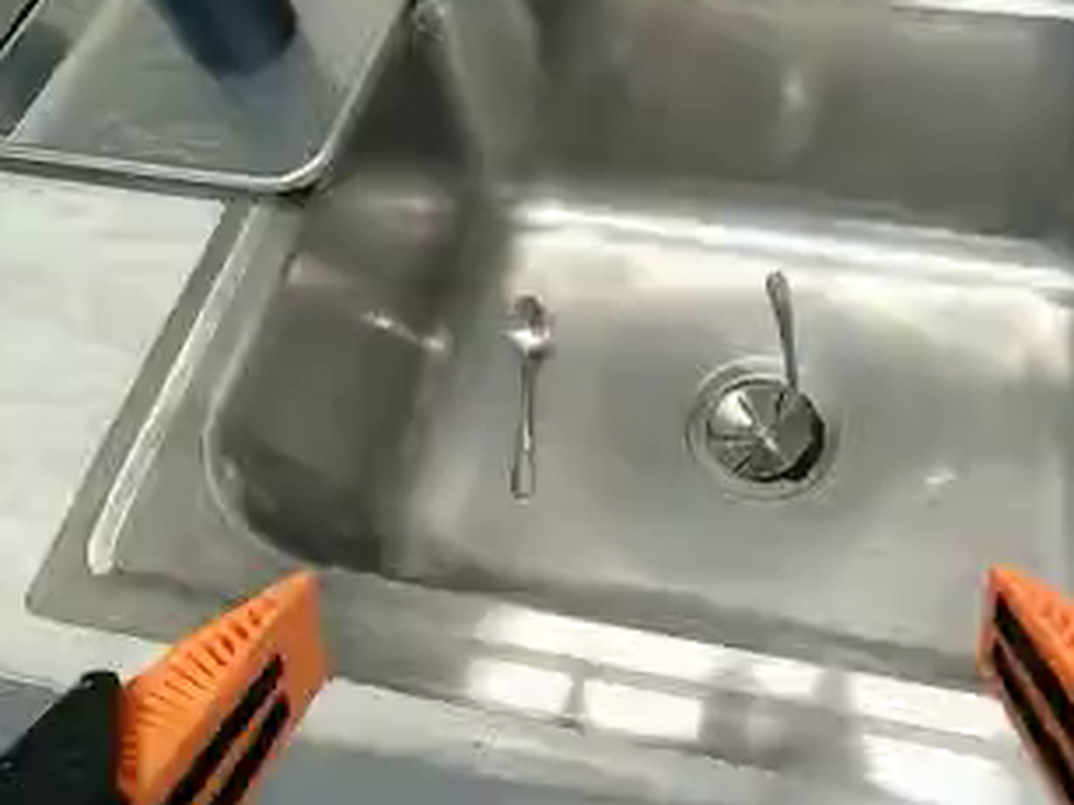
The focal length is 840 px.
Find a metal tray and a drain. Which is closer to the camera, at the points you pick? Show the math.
Metal tray: at (89, 89), depth ≈ 51.2 cm
Drain: at (757, 428), depth ≈ 62.8 cm
Comparison: 51.2 < 62.8
Closer: metal tray
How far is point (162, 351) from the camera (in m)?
0.429
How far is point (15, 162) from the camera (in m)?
0.481
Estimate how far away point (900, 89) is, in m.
0.565
